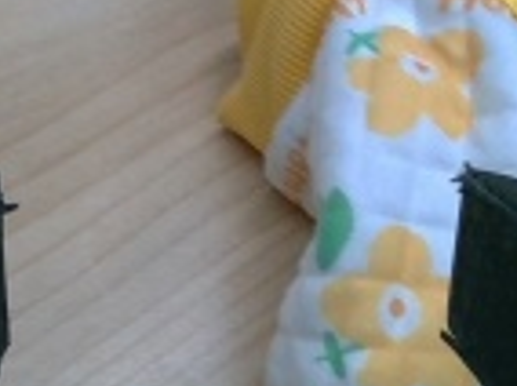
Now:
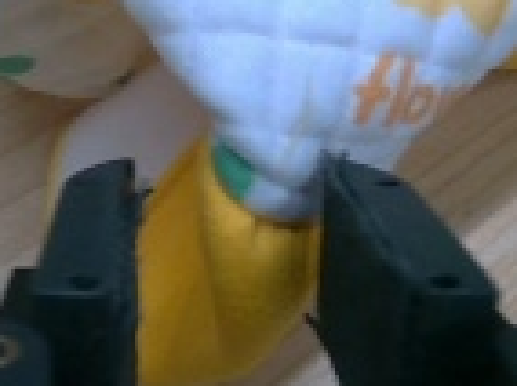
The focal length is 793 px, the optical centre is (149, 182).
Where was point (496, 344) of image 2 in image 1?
on the gripper
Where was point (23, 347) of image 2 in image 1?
on the gripper
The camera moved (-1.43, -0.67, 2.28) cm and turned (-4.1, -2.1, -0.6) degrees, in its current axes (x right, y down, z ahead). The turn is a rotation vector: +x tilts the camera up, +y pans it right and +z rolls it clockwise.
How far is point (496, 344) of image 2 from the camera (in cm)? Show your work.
Same point in image 1: it moves with the camera, so can't triangulate
Depth by eye ~ 7.3 cm
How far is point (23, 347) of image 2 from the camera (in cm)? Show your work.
Same point in image 1: it moves with the camera, so can't triangulate
Depth by eye ~ 7.1 cm
